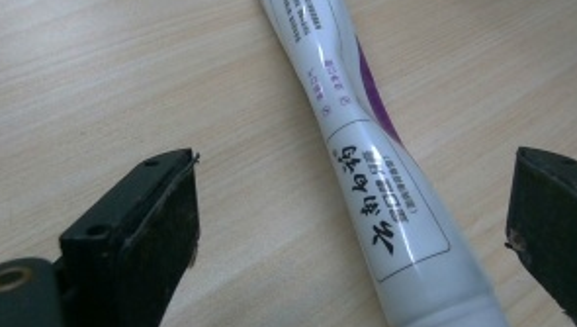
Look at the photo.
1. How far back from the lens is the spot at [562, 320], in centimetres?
About 12.8 centimetres
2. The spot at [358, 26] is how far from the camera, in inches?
About 7.8 inches
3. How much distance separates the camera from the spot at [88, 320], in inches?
About 2.7 inches
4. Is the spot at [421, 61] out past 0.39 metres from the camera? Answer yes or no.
No
